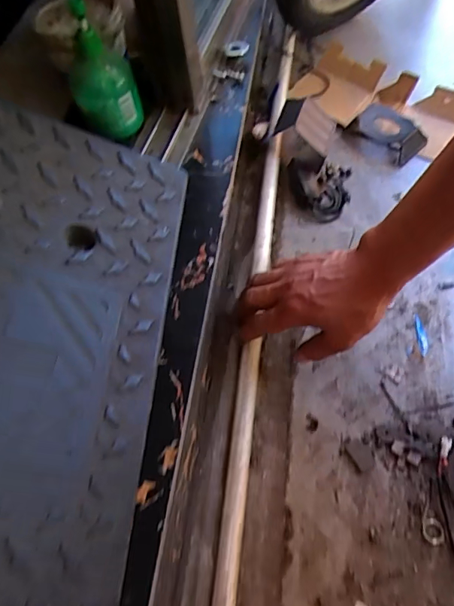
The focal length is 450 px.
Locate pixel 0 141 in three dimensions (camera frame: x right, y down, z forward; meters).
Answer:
(-0.240, -0.171, 0.478)

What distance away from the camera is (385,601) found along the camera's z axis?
0.401 metres

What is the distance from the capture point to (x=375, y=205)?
64.2 cm

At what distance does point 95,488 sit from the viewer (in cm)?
37.2

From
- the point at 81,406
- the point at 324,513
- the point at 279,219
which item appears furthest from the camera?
the point at 279,219

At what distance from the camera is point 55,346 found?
41.6 cm

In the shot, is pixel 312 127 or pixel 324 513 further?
pixel 312 127

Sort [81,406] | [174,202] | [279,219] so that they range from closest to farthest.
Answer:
1. [81,406]
2. [174,202]
3. [279,219]

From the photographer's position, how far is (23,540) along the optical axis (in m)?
0.333

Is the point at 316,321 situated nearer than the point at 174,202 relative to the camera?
Yes

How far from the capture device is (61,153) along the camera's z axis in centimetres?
50.5

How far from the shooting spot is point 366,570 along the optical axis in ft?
1.361

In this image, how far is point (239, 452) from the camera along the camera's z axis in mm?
457

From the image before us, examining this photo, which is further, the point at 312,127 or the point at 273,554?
the point at 312,127

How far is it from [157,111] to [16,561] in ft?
1.936

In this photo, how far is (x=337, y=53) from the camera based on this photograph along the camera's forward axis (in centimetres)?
78.2

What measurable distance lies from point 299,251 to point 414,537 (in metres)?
0.355

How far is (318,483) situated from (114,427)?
0.694 feet

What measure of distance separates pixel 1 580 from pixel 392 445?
1.197ft

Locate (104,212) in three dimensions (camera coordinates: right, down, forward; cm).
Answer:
(-13.4, -9.9, 49.6)

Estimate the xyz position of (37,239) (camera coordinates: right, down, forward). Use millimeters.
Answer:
(-187, -63, 446)

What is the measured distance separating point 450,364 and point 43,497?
1.421 feet

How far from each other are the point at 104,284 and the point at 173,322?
0.262 feet
